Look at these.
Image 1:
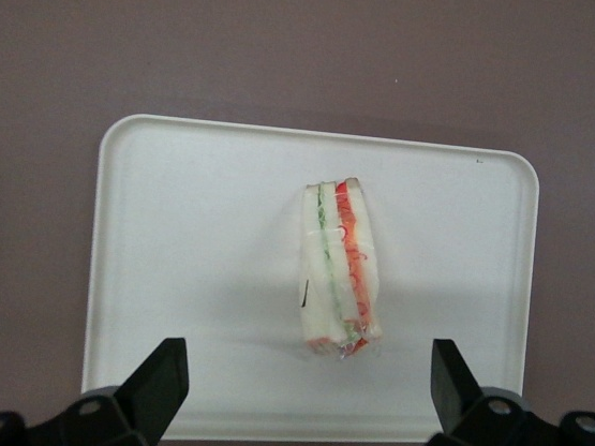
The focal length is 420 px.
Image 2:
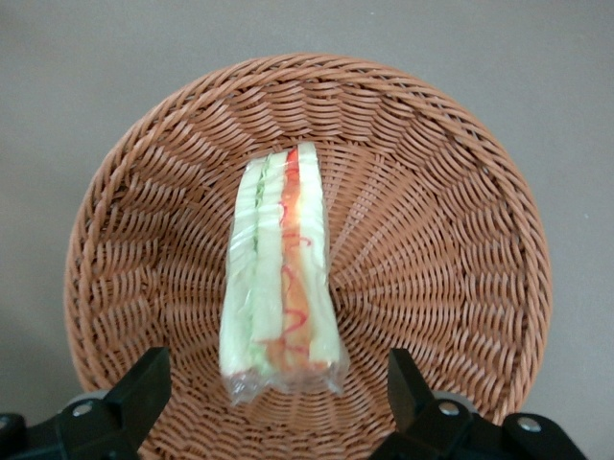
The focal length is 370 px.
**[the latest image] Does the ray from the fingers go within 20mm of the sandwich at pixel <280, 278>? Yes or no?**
No

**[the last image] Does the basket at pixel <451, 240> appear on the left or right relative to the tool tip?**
Right

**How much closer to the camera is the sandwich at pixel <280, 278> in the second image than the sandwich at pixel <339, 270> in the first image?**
128mm

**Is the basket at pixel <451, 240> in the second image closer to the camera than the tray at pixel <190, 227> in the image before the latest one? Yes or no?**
Yes

